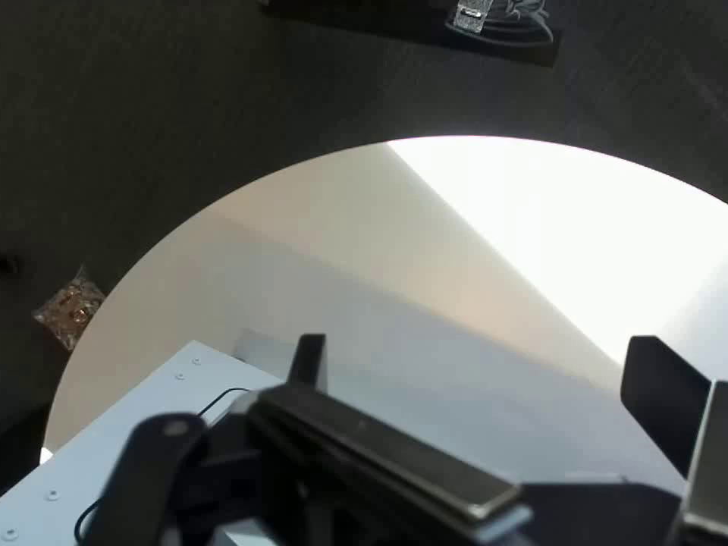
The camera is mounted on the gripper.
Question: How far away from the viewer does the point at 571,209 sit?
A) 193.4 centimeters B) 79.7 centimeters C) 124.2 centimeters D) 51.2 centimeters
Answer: D

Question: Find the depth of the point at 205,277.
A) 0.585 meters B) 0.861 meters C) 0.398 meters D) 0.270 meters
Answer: A

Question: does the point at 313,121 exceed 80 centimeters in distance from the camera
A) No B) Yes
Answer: B

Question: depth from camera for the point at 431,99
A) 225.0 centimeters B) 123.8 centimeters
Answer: B

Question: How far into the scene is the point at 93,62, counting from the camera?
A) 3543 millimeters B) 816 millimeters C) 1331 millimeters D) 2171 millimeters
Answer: C

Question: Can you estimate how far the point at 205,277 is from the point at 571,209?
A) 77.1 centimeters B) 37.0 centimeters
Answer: B

